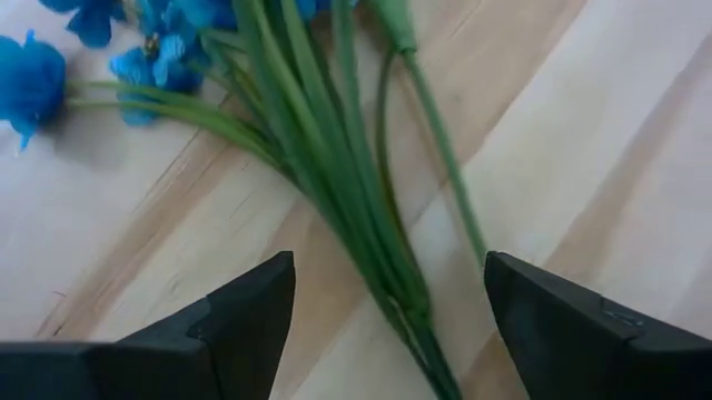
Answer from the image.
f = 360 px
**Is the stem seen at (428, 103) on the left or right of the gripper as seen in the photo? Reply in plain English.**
To reach the stem seen at (428, 103), the hand has to go right.

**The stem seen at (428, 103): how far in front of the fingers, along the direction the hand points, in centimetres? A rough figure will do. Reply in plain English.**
Moving straight along its axis, the tool tip reaches the level of the stem seen at (428, 103) after 4cm.

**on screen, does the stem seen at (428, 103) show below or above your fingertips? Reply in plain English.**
In the image, the stem seen at (428, 103) is above the fingertips.

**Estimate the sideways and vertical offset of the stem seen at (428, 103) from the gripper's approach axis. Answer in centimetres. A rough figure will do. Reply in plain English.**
The sideways and vertical offset from the gripper's axis to the stem seen at (428, 103) is 1cm to the right and 4cm up.

